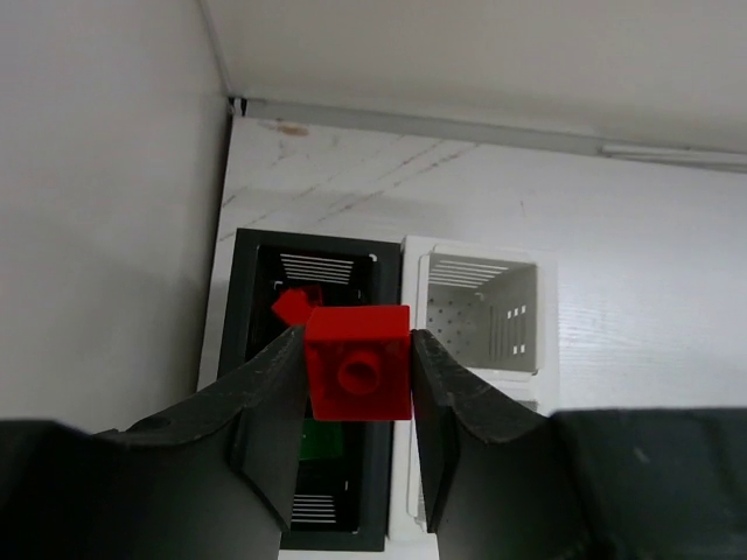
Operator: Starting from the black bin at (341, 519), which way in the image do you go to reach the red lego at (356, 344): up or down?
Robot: up
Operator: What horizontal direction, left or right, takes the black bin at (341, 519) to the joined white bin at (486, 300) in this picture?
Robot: right
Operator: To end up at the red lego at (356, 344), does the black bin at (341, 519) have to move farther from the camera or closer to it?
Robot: closer
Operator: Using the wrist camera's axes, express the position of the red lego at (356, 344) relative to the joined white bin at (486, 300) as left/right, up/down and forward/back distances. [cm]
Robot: 10.2 to the left, 0.5 down, 26.8 back
